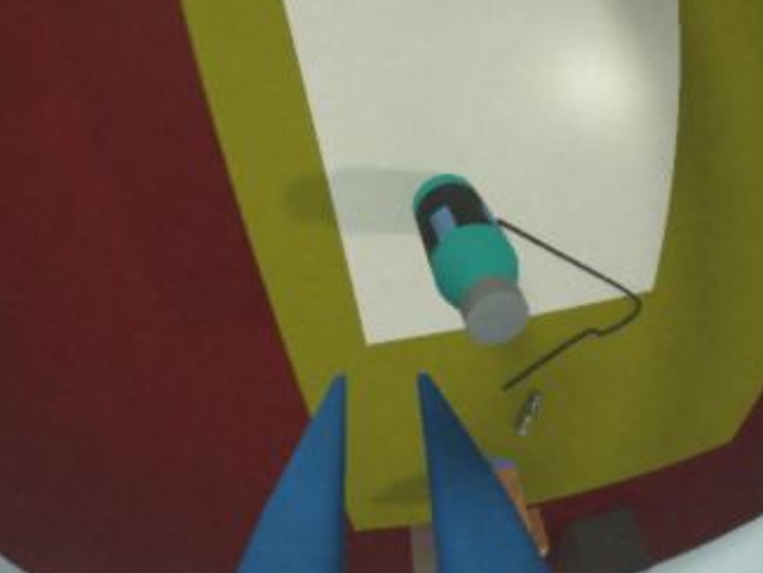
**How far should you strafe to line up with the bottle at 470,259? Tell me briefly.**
About 0.047 m right, I think.

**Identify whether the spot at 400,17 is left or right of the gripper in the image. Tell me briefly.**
Should be right.

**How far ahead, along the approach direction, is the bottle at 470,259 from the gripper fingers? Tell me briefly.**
Still 0.081 m.

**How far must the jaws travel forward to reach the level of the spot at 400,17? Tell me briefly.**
Close to 0.179 m.

